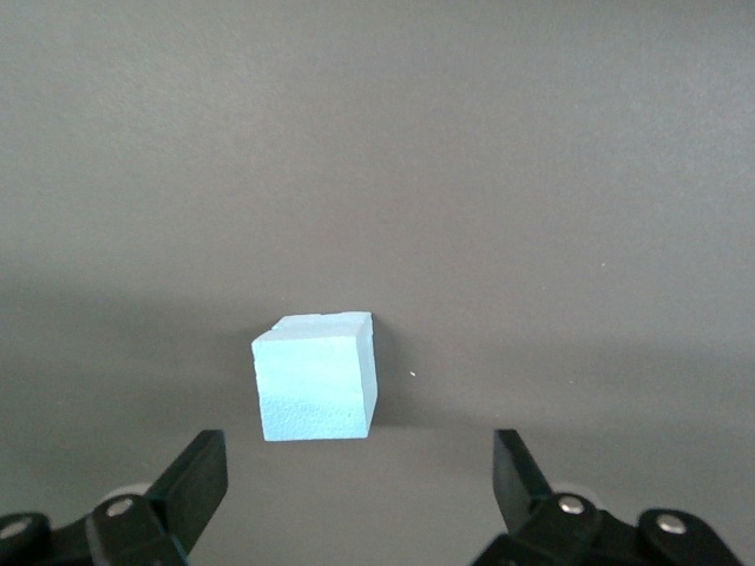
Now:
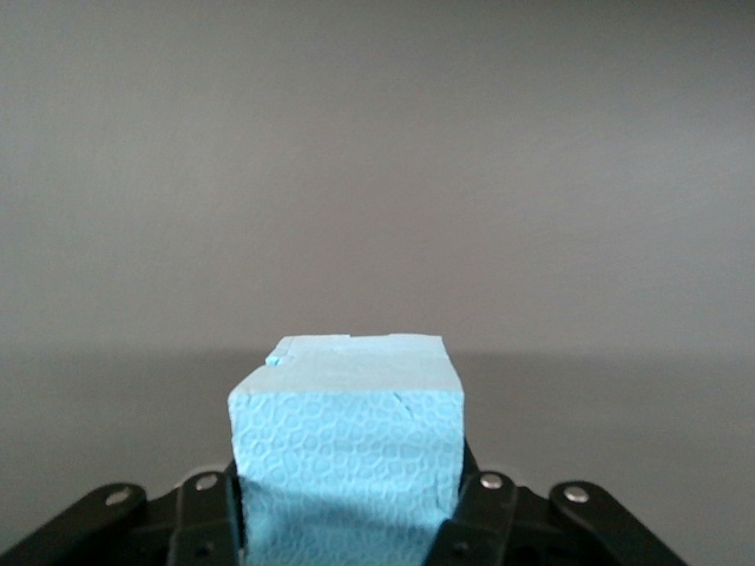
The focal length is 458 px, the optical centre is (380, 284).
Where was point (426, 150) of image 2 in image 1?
[468, 37]
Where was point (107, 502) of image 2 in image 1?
on the gripper
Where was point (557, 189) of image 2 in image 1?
[603, 87]
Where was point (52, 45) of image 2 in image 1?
out of view
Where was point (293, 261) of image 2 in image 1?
[323, 146]
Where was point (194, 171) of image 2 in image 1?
[230, 47]
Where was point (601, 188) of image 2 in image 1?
[651, 88]
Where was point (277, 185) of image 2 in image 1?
[313, 66]
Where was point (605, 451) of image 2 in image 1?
[622, 364]
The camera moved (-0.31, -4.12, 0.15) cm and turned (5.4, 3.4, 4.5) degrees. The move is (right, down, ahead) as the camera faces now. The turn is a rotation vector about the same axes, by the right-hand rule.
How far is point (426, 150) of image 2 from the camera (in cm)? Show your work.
Same point in image 1: (468, 37)
Lens distortion: small
With the camera's turn undone = (468, 37) rotated by (-5.4, -3.4, -4.5) degrees = (420, 87)
Disparity in y = 87 - 150 = -63 px
Pixels from centre = 87 - 284 = -197 px
Depth = (focal length × move down - pixels from centre × move ahead) / disparity = (458 × (-4.12) - (-197) × 0.15) / (-63) = (-1886.96 - (-29.55)) / (-63) = -1857.41 / (-63) = 29.5 cm
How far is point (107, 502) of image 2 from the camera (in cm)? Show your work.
Same point in image 1: it moves with the camera, so can't triangulate
Depth by eye ≈ 10.7 cm
